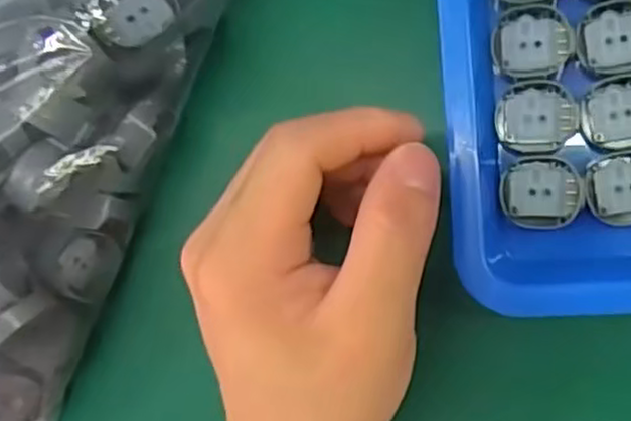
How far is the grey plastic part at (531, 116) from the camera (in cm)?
25.9
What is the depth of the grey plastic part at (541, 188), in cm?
25.7
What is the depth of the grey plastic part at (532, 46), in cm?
26.0
